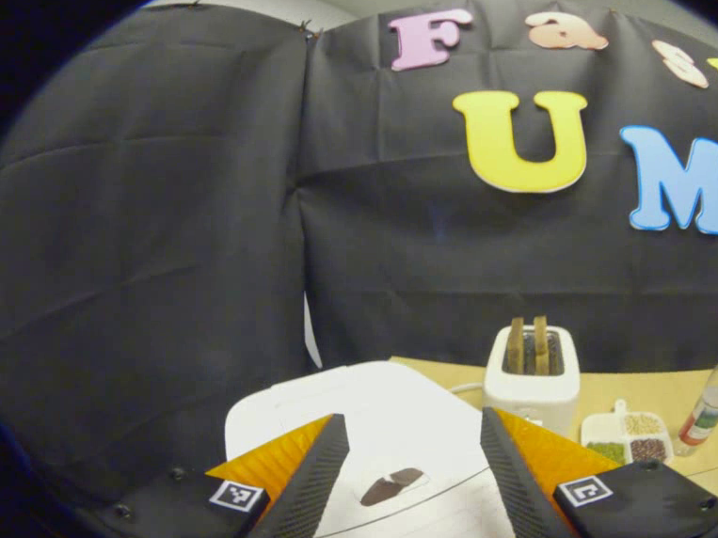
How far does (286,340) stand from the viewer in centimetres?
93.1

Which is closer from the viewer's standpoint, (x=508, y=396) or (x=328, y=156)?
(x=508, y=396)

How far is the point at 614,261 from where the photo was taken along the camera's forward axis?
517 millimetres

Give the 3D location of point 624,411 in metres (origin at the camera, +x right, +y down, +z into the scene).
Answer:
(0.458, 0.286, 0.314)

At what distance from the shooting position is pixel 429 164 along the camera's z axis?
70.7 cm

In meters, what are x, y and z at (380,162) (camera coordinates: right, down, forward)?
(0.050, -0.332, 0.774)

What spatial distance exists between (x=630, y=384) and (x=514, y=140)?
2.296ft

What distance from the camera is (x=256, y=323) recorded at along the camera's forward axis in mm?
853

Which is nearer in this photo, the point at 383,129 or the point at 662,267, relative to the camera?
the point at 662,267

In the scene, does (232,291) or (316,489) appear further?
(232,291)

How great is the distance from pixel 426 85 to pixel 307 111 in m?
0.415

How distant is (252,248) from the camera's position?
0.844 m

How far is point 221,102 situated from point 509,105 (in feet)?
2.599

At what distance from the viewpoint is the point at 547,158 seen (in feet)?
1.851

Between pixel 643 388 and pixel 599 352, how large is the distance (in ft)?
0.671

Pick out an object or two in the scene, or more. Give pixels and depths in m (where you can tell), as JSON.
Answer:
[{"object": "dark brown button", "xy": [391, 487]}, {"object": "white toaster", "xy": [532, 379], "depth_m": 0.300}, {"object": "clear bottle", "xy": [711, 393]}, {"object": "white rice cooker", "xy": [369, 452]}, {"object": "worktop", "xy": [651, 391], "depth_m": 0.339}]

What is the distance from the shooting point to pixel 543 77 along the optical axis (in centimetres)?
50.8

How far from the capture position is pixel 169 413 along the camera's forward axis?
617 mm
